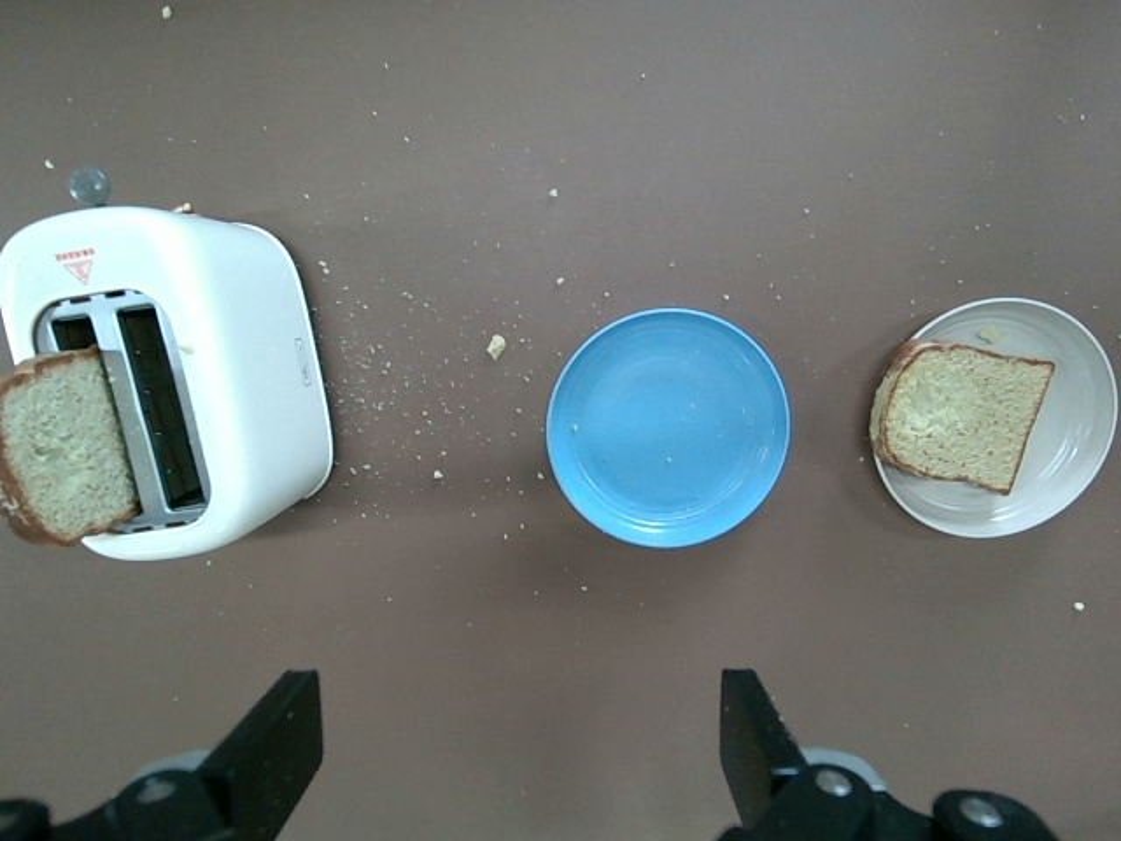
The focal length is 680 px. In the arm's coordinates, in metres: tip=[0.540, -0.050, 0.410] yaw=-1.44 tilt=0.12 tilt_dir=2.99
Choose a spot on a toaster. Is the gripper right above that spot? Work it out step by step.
Toaster: at (193, 307)
Where the gripper would land: (570, 403)
Offset right in the image ~ -0.222 m
Offset up in the image ~ 0.087 m
Image right, in the arm's axes = (cos(yaw), sin(yaw)) = (cos(-1.44), sin(-1.44)) = (0.130, -0.991)
Image up, in the arm's axes = (-sin(yaw), cos(yaw)) = (0.991, 0.130)
Move = offset right * image right + offset up * image up = -0.222 * (0.130, -0.991) + 0.087 * (0.991, 0.130) = (0.057, 0.231) m
Goal = tip + move = (0.540, -0.050) + (0.057, 0.231) = (0.597, 0.181) m
Distance to move = sqrt(0.057**2 + 0.231**2) = 0.238 m
Lined up (within 0.02 m)? 0.238 >= 0.02, so no
